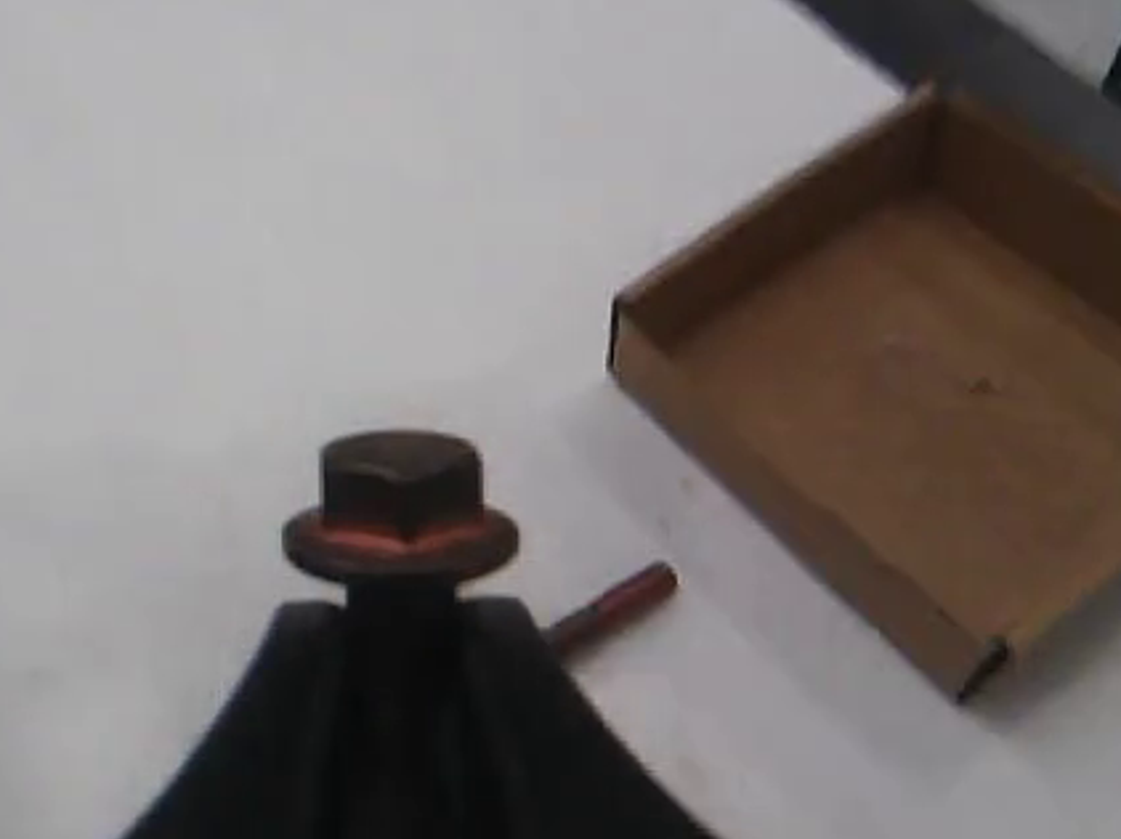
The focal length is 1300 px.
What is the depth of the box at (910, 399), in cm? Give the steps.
Physical span ≈ 16.8 cm
Edges: (779, 537), (1111, 190)
Span in the image = √((1111 - 779)² + (537 - 190)²) = 480 px
Distance from the camera = focal length × physical span / span in the image = 1300 × 16.8 / 480 = 45.5 cm
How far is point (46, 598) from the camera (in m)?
0.44
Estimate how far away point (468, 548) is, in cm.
10.6
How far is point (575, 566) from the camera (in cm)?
42.9
